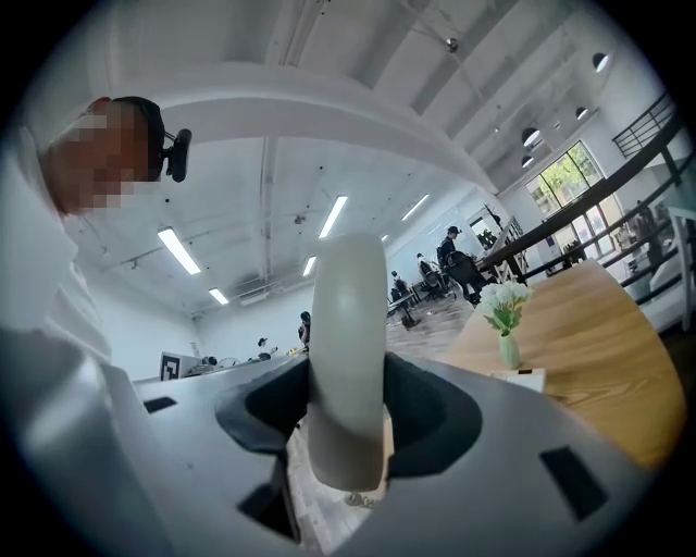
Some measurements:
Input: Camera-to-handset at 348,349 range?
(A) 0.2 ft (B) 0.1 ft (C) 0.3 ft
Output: (C)
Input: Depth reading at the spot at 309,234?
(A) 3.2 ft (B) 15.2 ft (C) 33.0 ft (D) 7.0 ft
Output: (B)
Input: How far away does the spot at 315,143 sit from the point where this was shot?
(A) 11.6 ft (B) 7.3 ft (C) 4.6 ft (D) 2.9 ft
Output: (B)
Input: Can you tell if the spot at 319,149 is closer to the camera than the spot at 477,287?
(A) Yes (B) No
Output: (B)
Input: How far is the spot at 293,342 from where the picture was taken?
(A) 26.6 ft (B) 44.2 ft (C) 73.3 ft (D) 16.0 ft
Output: (D)
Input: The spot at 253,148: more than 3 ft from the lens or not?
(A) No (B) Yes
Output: (B)
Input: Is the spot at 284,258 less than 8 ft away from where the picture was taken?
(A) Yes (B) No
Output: (B)
